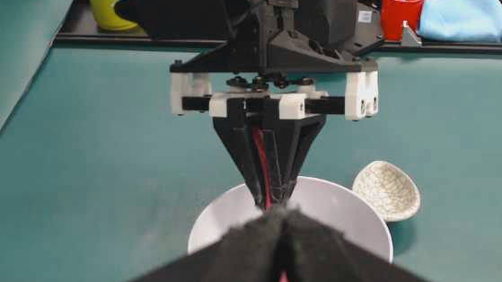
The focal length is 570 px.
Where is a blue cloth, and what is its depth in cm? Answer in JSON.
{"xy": [467, 16], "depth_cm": 78.3}
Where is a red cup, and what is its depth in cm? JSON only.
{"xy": [401, 11], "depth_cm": 75.0}
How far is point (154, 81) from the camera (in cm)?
68.5
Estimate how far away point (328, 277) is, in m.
0.07
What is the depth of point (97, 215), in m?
0.52
